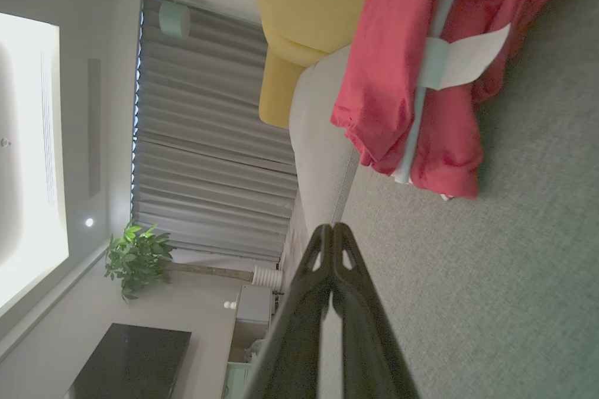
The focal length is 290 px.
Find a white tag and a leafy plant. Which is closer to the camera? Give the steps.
White tag: pixel (459, 59), depth ≈ 14.3 cm
Leafy plant: pixel (138, 252), depth ≈ 303.8 cm
Comparison: 14.3 < 303.8
Closer: white tag
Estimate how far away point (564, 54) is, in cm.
12.7
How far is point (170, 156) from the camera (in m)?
3.572
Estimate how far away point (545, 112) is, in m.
0.132
